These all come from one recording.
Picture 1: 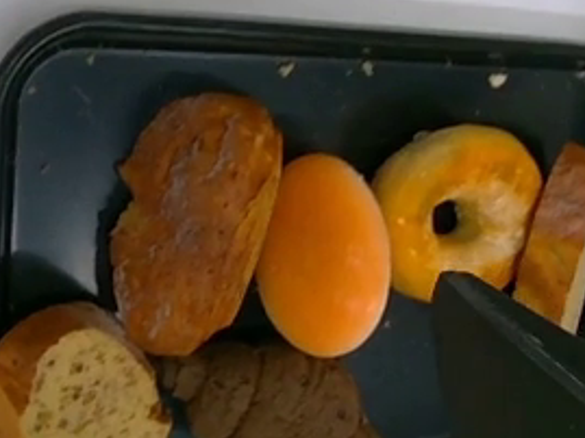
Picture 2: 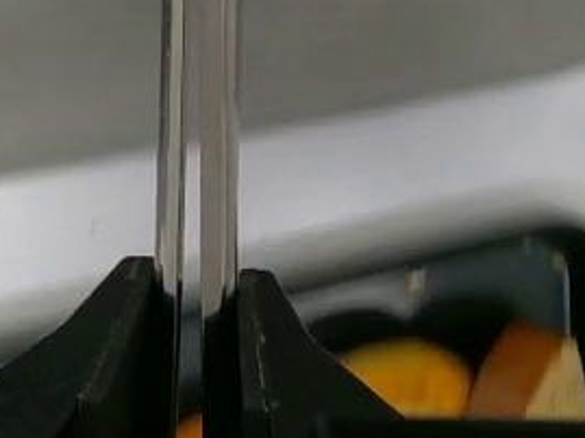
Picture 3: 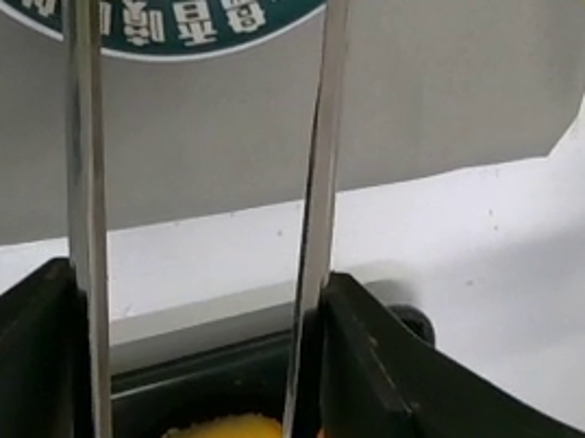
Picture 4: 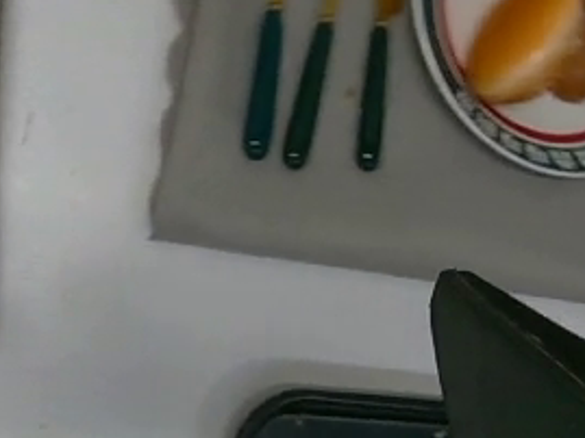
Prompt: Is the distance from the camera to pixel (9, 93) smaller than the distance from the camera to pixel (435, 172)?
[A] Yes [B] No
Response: [A] Yes

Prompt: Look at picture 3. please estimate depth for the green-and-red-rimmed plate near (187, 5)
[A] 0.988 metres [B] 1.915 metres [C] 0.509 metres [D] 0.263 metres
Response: [D] 0.263 metres

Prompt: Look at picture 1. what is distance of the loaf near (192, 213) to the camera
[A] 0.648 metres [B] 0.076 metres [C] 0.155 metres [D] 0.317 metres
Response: [D] 0.317 metres

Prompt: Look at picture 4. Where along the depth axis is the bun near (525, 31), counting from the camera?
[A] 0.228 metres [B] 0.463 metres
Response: [B] 0.463 metres

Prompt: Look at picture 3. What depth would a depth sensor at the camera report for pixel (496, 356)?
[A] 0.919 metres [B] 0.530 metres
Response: [B] 0.530 metres

